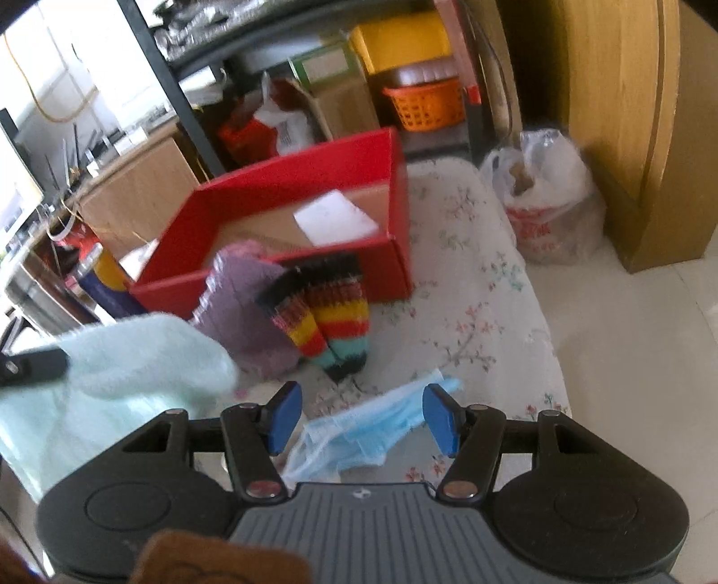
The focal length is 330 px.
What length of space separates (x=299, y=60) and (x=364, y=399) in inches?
27.70

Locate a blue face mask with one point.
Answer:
(359, 434)

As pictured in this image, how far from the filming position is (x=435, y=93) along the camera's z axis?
614mm

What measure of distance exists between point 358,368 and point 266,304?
73 mm

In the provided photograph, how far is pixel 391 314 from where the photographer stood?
0.27 meters

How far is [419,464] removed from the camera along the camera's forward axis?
0.636 feet

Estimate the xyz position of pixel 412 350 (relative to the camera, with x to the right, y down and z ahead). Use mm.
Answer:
(37, 28, 243)

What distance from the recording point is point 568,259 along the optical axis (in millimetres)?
538

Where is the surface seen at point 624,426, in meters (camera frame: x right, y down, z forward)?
(0.408, 0.178, 0.376)

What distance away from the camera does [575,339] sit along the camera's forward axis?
18.82 inches

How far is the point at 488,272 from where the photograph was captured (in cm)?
26.1

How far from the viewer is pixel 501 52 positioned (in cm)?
44.2

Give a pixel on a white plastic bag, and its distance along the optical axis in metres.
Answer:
(548, 202), 0.375 metres

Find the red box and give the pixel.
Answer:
(287, 207)

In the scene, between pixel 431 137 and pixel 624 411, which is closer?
pixel 624 411

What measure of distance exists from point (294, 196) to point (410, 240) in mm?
175

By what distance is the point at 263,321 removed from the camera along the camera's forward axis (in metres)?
0.24

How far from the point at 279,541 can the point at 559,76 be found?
858 millimetres

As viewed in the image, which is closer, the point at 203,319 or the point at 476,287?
the point at 203,319

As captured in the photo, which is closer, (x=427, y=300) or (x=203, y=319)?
(x=203, y=319)
